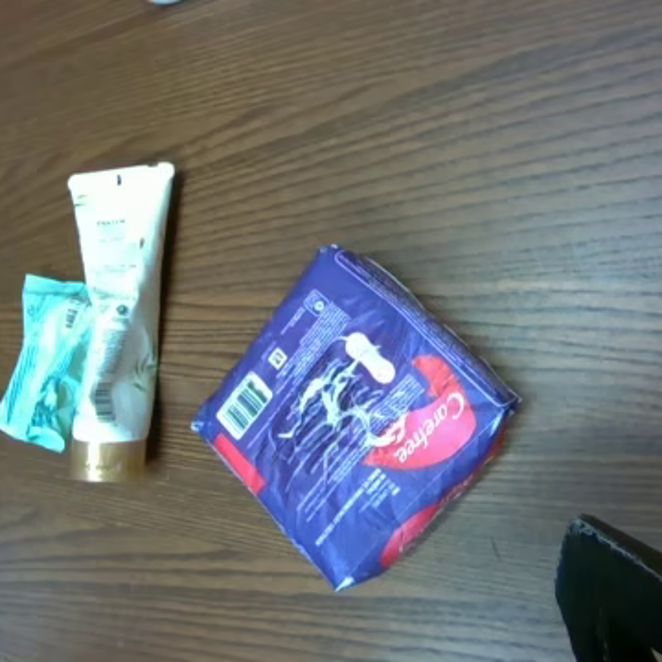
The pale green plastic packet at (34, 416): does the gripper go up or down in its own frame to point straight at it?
The gripper should go down.
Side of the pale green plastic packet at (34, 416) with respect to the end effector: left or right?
Left, I think.
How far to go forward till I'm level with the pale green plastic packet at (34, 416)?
Roughly 270 millimetres.
